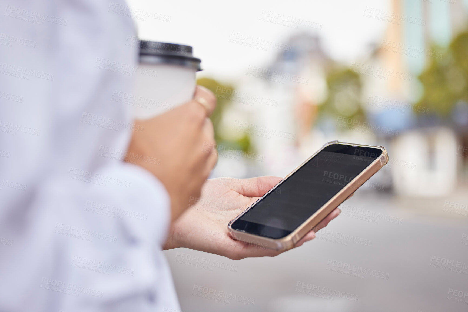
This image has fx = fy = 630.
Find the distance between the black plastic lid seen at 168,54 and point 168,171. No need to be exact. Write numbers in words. Thirteen centimetres
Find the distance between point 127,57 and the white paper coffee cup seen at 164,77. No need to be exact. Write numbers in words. Nine centimetres
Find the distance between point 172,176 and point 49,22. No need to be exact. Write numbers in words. Eighteen centimetres
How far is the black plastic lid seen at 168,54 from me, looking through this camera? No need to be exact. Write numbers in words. Sixty-six centimetres
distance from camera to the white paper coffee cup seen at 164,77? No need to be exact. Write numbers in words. Sixty-seven centimetres
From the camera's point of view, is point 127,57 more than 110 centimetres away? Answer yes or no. No
